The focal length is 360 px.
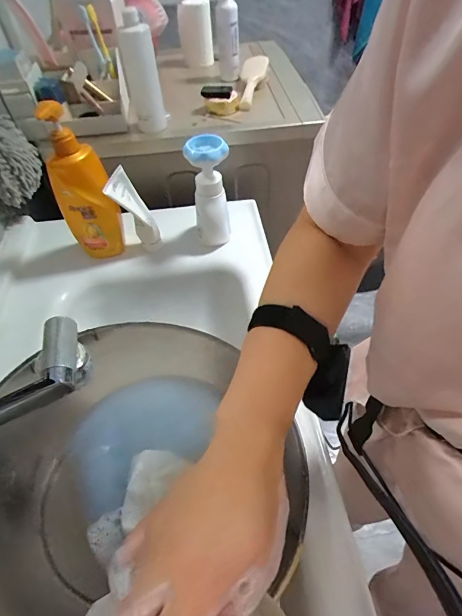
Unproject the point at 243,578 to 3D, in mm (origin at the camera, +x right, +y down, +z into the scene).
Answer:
(7, 147, 196)

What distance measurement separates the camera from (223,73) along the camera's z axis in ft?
2.843

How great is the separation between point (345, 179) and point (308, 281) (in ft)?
0.292

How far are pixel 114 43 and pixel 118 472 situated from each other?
31.73 inches

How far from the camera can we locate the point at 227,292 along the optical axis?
709 millimetres

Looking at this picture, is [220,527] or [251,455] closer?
[220,527]

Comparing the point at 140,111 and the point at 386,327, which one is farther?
the point at 140,111

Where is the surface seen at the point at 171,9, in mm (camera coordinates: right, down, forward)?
(-199, -1003, 1218)

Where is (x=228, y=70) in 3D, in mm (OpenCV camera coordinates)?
(-5, -564, 860)

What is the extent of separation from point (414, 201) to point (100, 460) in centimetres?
49.3

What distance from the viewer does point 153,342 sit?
548mm

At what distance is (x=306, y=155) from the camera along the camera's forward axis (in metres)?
0.792

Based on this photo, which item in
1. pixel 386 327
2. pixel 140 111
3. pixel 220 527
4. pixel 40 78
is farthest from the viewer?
pixel 140 111

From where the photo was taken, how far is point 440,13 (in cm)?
16.7

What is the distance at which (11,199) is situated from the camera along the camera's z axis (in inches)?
25.55

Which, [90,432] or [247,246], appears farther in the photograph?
[247,246]

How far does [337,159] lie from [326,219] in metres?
0.049

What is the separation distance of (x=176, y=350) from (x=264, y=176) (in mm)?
460

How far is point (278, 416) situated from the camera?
0.842 ft

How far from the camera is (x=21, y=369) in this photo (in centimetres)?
44.0

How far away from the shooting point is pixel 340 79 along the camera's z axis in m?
1.965

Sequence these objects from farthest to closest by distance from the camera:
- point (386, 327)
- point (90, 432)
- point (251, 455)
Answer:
point (90, 432)
point (386, 327)
point (251, 455)

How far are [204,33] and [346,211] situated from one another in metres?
0.902
